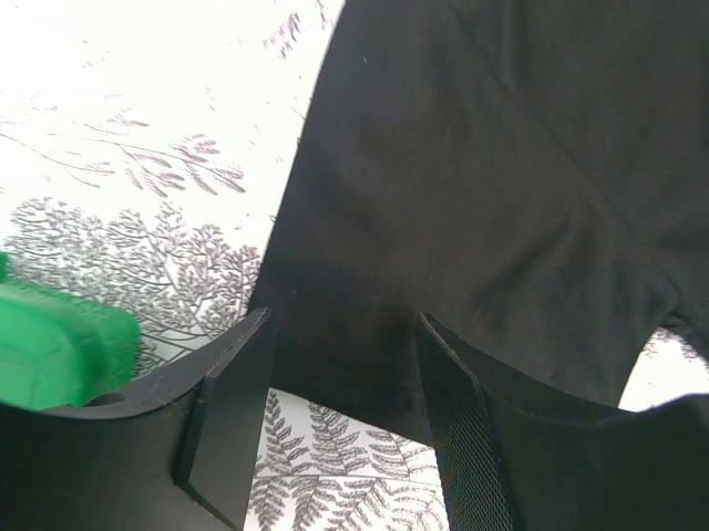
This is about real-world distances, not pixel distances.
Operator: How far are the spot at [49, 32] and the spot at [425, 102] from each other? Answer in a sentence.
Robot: My estimate is 0.138 m.
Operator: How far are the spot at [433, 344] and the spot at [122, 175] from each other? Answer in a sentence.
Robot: My estimate is 0.127 m.
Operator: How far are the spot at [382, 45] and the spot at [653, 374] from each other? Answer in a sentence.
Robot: My estimate is 0.160 m.
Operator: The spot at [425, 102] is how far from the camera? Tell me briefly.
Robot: Looks like 0.156 m.
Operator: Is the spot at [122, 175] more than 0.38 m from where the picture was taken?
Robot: no
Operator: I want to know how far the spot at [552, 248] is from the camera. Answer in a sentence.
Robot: The spot at [552, 248] sits about 0.161 m away.
